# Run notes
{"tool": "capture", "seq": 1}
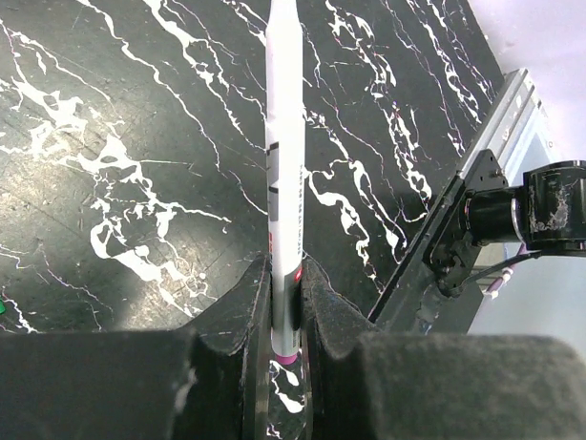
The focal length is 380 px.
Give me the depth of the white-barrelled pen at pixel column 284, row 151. around 0.092 meters
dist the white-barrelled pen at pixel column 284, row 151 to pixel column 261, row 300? around 0.040 meters
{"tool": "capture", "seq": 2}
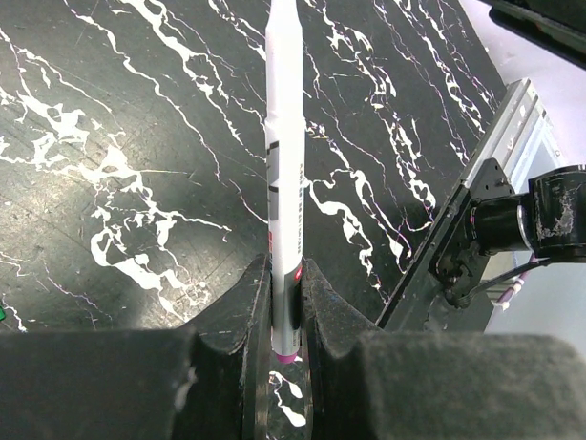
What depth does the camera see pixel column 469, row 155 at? around 0.459 meters
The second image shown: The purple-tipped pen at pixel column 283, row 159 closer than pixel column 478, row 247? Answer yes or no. yes
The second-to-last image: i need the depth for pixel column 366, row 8 around 0.376 meters
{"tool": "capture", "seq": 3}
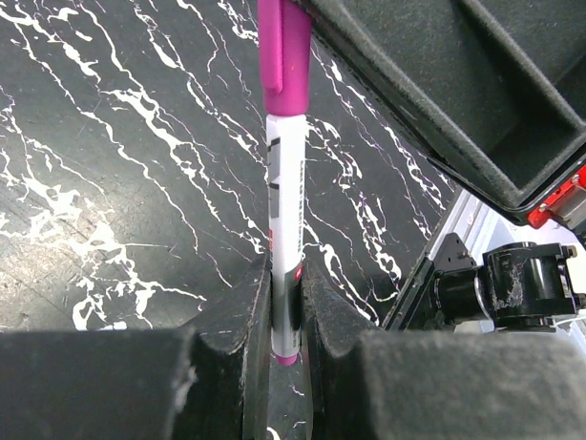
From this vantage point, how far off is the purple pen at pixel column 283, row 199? around 0.099 meters
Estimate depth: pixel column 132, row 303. around 0.258 meters
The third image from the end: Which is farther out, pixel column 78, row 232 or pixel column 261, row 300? pixel column 78, row 232
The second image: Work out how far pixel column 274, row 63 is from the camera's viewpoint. around 0.082 meters
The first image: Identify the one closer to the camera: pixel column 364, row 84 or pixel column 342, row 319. pixel column 342, row 319
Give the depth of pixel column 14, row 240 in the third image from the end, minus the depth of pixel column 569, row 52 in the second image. 0.111 meters
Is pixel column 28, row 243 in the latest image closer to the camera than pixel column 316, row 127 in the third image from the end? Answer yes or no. yes
